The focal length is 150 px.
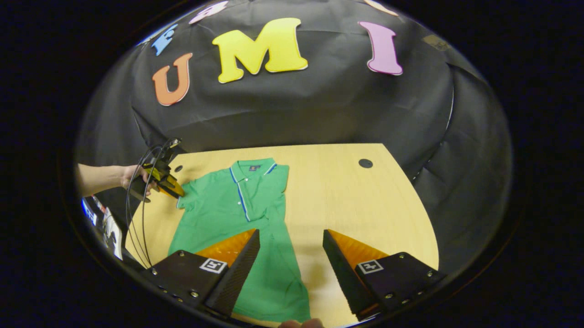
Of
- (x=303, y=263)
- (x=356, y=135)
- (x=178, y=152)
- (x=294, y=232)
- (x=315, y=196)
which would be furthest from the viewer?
(x=178, y=152)

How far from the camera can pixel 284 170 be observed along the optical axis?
498 mm

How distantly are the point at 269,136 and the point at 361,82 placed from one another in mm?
452

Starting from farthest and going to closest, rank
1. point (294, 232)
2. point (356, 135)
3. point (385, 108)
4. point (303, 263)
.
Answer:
1. point (356, 135)
2. point (385, 108)
3. point (294, 232)
4. point (303, 263)

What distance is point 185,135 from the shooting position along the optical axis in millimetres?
612

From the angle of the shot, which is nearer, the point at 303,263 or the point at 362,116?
the point at 303,263

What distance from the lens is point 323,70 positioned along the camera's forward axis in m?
0.394

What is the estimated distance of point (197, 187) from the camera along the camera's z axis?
451 millimetres

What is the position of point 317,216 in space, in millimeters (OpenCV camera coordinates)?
(61, 135, 340)

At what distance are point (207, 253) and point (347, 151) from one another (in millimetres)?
583

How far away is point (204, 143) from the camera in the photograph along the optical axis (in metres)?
0.652

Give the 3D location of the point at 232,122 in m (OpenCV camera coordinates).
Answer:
(-0.258, -0.223, 0.571)

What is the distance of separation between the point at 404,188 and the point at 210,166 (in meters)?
0.739

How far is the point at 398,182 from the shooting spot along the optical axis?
386 mm

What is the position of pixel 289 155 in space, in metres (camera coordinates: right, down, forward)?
(-0.011, -0.057, 0.581)

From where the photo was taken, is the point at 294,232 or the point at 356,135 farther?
the point at 356,135

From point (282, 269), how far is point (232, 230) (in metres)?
0.168

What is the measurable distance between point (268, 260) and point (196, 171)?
50.9cm

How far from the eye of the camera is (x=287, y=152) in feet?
1.955

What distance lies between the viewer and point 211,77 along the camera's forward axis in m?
0.424

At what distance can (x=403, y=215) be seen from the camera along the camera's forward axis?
0.947ft

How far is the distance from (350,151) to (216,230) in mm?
562

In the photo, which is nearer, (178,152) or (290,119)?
(290,119)
